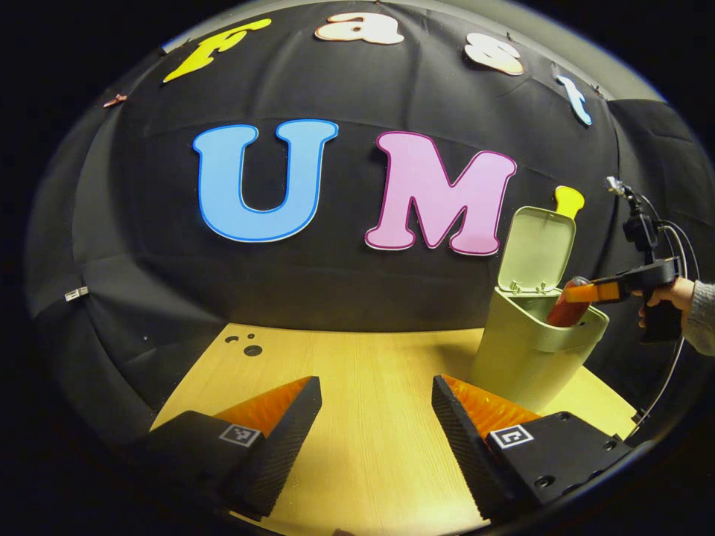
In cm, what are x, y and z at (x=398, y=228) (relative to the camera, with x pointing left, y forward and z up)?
(-8.9, 51.6, 10.1)

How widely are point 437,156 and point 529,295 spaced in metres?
0.410

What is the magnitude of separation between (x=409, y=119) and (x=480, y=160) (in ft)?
0.655

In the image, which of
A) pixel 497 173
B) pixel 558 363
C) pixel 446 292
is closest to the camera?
pixel 558 363

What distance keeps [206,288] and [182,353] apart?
32.2 centimetres

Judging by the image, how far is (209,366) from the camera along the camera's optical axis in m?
0.501

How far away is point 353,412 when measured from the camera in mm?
409

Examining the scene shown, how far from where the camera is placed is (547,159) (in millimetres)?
456

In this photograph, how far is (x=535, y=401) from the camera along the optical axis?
294 mm

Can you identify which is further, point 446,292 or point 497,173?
point 446,292

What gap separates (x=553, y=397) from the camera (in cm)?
30.1

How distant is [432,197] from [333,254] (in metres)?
0.269

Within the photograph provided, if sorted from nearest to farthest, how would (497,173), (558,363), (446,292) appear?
1. (558,363)
2. (497,173)
3. (446,292)

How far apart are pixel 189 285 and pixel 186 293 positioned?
3.9 cm

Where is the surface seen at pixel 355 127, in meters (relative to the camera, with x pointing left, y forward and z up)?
(0.009, 0.417, 0.332)

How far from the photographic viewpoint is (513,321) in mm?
327

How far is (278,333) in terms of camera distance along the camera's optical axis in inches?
27.45

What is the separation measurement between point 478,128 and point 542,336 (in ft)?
1.700

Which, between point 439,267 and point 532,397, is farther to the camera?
point 439,267

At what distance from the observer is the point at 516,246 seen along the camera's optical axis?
1.317 feet

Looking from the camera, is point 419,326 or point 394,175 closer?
point 394,175

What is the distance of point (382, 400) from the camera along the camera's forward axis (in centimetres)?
44.2

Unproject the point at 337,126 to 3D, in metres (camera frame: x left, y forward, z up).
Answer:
(0.046, 0.410, 0.332)
